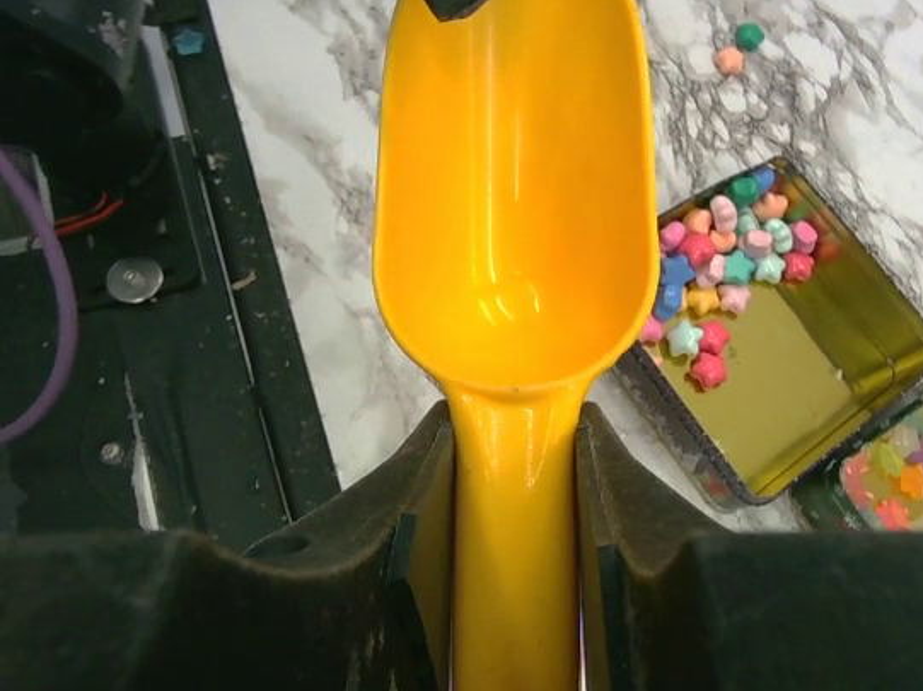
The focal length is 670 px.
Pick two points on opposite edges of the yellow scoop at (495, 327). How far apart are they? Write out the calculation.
True span ≈ 4.8 cm
Edges: (389, 327), (638, 327)
Apparent span = 638 - 389 = 249 px
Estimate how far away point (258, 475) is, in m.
0.369
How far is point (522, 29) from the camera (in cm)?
15.9
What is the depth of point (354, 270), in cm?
42.0
